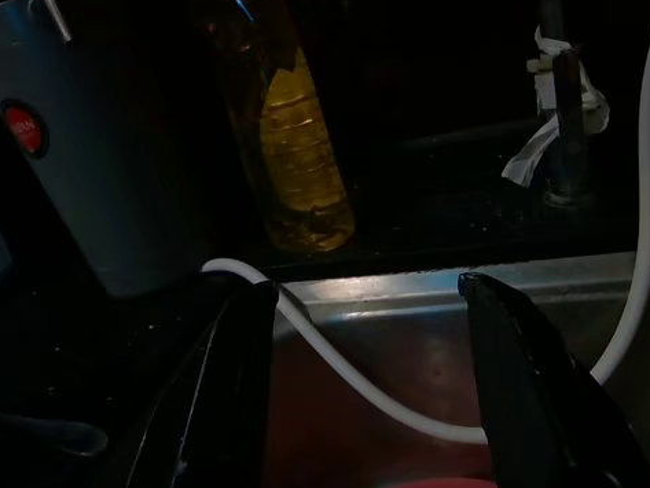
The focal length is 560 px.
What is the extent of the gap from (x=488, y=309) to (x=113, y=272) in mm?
404

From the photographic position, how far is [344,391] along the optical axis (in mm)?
416

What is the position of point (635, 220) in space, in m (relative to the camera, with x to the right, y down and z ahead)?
(0.198, -0.015, 0.352)

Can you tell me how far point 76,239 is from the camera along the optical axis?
453 millimetres

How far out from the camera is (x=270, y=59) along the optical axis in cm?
39.1

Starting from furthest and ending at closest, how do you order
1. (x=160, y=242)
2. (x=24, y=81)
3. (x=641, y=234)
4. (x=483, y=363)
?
1. (x=160, y=242)
2. (x=24, y=81)
3. (x=641, y=234)
4. (x=483, y=363)

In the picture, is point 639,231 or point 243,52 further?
point 243,52

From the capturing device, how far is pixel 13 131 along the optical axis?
407mm

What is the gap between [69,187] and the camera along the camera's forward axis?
415 mm

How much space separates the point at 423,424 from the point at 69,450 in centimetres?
21.9

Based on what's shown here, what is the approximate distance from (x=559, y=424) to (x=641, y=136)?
0.951 feet

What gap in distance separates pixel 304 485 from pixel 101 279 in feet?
0.767

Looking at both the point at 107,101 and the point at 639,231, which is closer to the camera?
the point at 639,231

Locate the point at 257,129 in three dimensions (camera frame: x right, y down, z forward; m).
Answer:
(-0.053, -0.090, 0.428)

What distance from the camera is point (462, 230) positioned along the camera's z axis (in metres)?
0.406

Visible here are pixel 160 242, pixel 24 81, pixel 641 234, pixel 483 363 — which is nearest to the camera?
pixel 483 363

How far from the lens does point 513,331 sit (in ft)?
0.283

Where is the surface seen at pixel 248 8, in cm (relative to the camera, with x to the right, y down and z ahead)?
(-5.3, -16.2, 37.3)

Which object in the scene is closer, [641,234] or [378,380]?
[641,234]

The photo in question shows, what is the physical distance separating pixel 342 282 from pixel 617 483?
0.354m

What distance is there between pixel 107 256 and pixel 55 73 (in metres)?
0.144

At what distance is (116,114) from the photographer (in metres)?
0.400

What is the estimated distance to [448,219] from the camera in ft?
1.390
